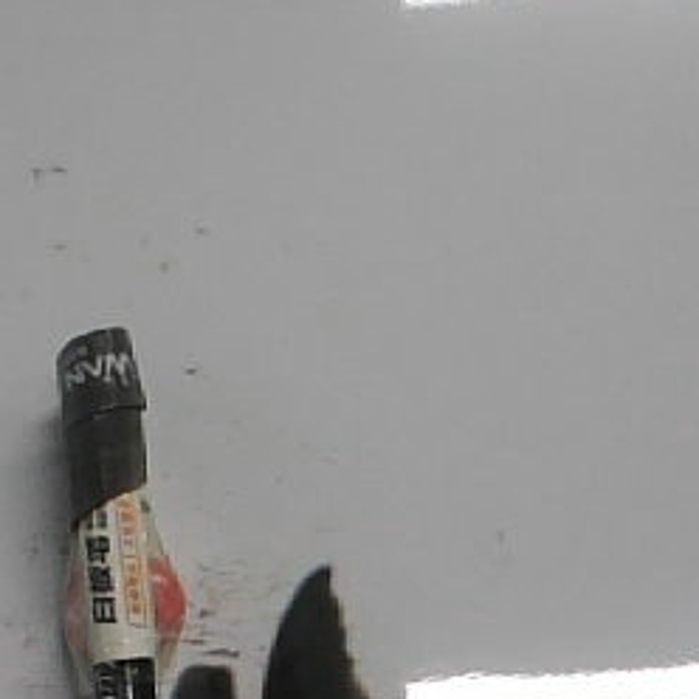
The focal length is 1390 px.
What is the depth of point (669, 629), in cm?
34.1
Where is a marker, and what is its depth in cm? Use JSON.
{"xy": [122, 593], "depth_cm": 32.2}
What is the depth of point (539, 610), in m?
0.344
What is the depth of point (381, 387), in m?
0.359
